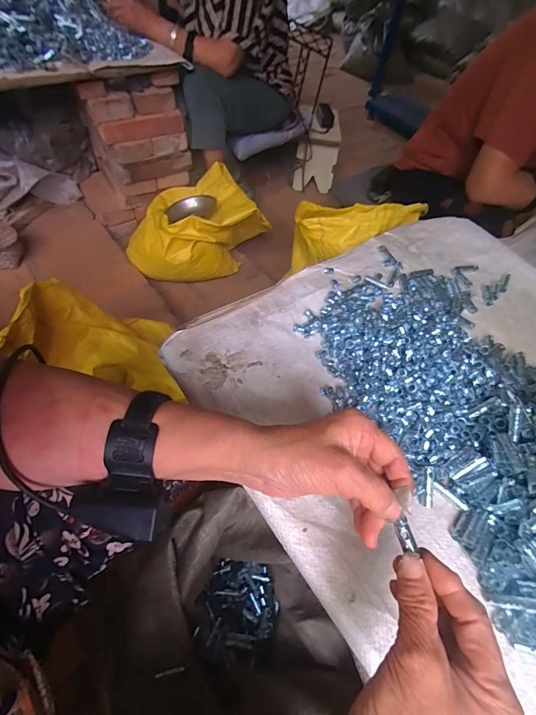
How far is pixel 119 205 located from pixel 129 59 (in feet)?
1.414

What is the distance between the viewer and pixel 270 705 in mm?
444

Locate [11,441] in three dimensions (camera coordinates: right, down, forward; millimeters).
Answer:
(-189, 62, 265)

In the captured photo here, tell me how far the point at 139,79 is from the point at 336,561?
4.191 ft

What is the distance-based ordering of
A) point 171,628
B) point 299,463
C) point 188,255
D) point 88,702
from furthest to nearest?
point 188,255, point 88,702, point 171,628, point 299,463

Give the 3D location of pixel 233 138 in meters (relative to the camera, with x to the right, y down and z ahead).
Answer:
(-0.132, -0.825, 1.377)

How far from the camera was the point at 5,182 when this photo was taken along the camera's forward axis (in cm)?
114.4

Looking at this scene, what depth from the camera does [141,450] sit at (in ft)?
0.869

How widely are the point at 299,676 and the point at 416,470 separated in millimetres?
338

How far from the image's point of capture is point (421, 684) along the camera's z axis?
194 mm

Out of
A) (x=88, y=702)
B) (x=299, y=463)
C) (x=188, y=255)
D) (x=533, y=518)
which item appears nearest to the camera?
(x=299, y=463)

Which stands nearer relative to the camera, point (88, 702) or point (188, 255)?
point (88, 702)

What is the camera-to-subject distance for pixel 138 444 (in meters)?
0.265

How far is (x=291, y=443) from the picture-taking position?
0.259 m

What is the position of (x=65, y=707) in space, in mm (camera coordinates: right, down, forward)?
(-318, 549, 564)

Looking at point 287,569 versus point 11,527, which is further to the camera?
point 287,569

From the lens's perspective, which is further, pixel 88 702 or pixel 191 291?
pixel 191 291

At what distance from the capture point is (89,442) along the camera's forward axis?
10.60 inches

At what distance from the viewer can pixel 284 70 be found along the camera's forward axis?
1.309 metres

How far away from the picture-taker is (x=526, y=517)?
341 mm

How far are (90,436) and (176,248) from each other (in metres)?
0.928

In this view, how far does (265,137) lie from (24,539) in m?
1.529

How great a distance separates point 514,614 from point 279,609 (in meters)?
0.390
